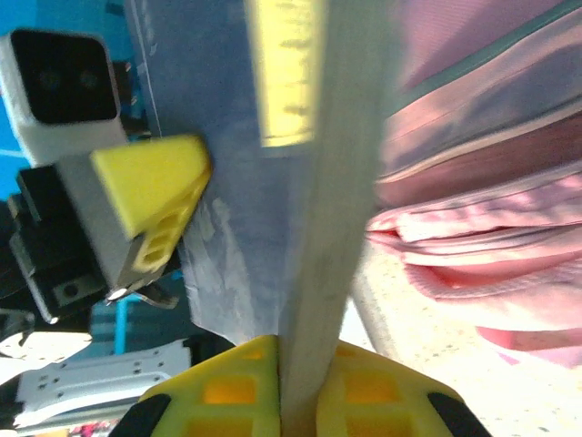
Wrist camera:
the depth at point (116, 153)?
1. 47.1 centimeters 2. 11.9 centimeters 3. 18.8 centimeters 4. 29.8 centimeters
2
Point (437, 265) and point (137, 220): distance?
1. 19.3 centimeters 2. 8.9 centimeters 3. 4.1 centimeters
1
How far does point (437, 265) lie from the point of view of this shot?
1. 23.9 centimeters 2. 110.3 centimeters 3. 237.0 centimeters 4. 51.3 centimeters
1
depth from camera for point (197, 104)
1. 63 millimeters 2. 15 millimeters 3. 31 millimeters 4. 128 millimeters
4
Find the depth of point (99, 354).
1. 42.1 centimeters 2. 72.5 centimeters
2
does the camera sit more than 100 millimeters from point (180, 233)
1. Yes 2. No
1
